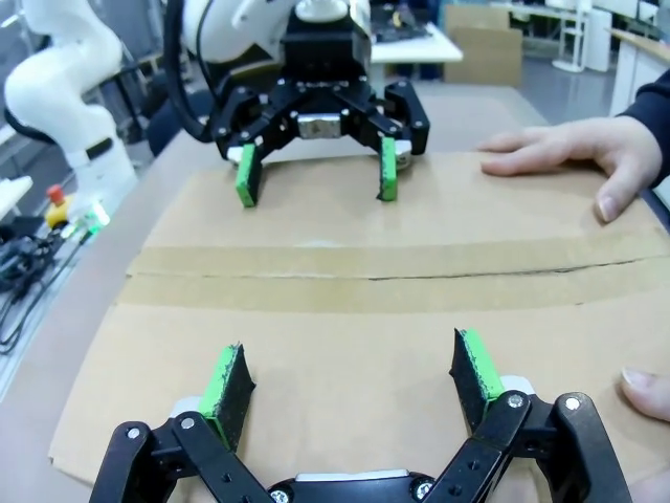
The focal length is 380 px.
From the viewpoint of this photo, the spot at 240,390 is 13 centimetres away.
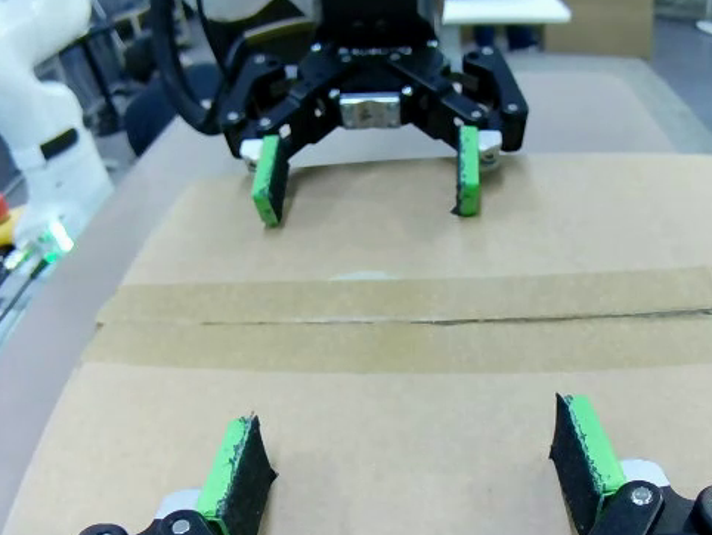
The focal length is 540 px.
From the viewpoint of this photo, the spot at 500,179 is 25 centimetres away.
